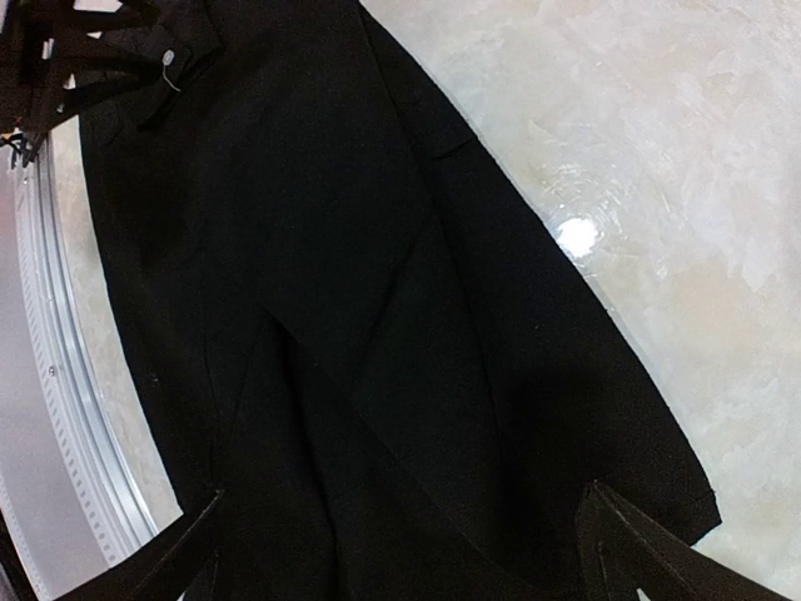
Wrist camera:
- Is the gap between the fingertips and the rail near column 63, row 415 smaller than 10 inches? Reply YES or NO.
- NO
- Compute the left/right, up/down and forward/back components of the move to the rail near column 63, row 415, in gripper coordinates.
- left by 12.9 inches / down by 5.7 inches / forward by 6.9 inches
